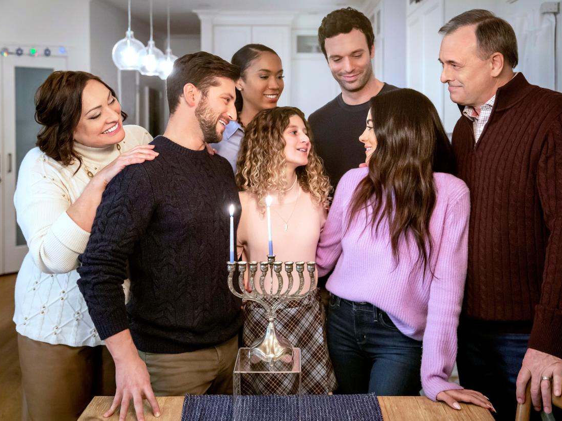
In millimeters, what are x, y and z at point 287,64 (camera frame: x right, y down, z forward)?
(103, -2171, 8023)

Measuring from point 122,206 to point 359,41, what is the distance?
4.90 ft

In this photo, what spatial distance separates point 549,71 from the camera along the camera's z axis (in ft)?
7.71

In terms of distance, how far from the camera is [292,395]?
1294 millimetres

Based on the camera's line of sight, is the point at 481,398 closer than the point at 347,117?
Yes

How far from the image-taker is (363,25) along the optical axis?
2.46 meters

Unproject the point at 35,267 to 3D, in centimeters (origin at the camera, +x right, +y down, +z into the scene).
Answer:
(-79, 18, 175)

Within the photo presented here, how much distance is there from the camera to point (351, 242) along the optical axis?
166 centimetres

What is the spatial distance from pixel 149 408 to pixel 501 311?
1014 mm

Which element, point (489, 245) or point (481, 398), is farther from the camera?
point (489, 245)

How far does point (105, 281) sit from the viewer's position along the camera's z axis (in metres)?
1.32

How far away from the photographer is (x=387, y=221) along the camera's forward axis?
1614 mm

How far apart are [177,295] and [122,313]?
0.19m

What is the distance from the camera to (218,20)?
26.2 feet

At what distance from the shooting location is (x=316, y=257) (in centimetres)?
189

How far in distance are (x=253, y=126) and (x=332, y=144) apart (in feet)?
1.70

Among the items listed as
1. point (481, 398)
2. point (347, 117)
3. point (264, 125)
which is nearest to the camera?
point (481, 398)

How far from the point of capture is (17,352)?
3.80 meters

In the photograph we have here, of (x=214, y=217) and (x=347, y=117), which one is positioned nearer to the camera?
(x=214, y=217)

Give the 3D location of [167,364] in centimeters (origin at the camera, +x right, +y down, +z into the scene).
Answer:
(-32, 43, 152)

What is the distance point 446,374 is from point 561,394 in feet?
0.91

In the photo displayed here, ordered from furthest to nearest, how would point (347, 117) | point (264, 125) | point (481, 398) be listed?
point (347, 117) > point (264, 125) > point (481, 398)

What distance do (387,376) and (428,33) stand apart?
2926mm
